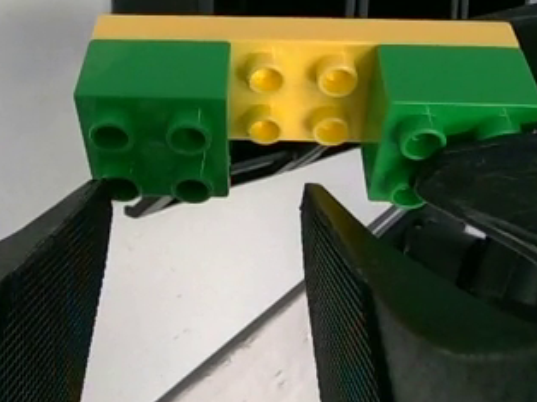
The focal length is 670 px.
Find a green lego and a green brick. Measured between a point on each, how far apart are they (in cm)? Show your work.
Green lego: at (433, 94), depth ≈ 13.5 cm
Green brick: at (149, 98), depth ≈ 13.1 cm
Offset across the image ≈ 5.7 cm
Depth offset = 13.5 − 13.1 = 0.4 cm
Distance = √(offset across the image² + depth offset²) = √(5.7² + 0.4²) = 5.7 cm
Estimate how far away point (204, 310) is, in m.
0.45
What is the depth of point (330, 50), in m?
0.15
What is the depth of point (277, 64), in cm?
14.7
